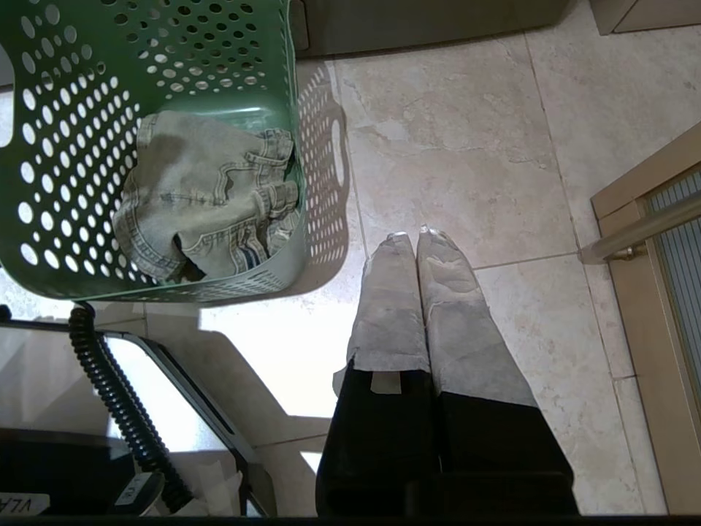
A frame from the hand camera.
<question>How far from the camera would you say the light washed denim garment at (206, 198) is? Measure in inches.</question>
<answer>24.1</answer>
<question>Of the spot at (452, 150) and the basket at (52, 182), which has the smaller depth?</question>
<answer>basket at (52, 182)</answer>
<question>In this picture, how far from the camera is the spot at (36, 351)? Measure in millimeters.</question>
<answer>439</answer>
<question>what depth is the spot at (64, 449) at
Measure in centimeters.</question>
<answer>42.7</answer>
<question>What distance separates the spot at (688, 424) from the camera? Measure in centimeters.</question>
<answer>56.2</answer>
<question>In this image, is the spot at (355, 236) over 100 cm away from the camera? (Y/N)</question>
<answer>N</answer>
